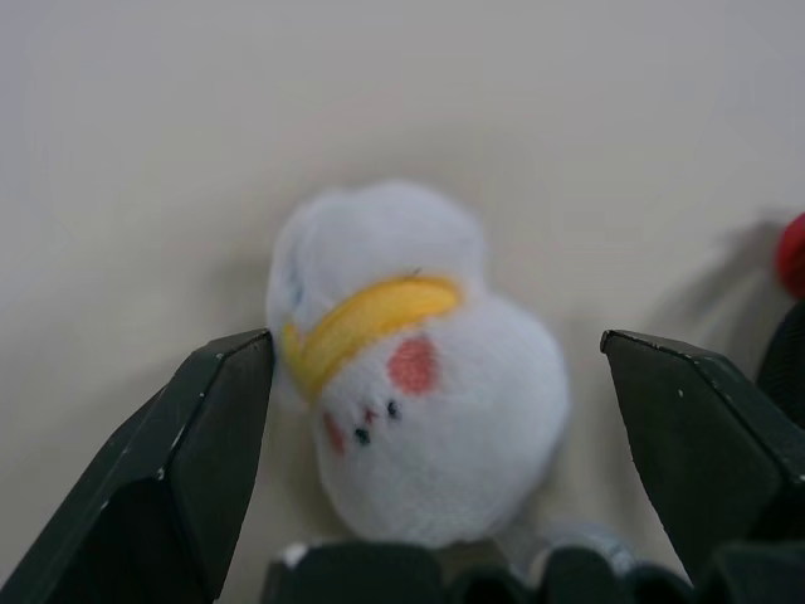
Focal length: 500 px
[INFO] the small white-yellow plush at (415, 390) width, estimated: 4 cm
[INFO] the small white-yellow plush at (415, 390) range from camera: 9 cm
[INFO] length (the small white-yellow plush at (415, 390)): 7 cm
